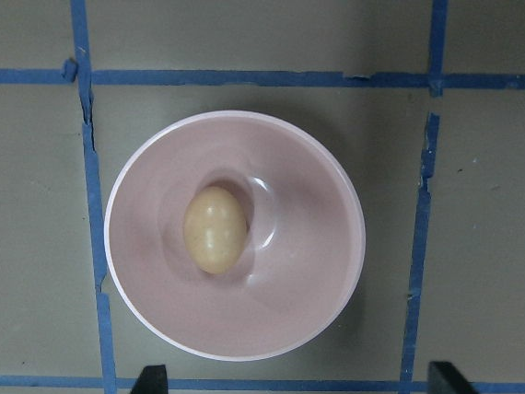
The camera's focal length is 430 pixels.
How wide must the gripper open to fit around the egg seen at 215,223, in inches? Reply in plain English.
The physical width of the egg seen at 215,223 comes out to 1.7 inches.
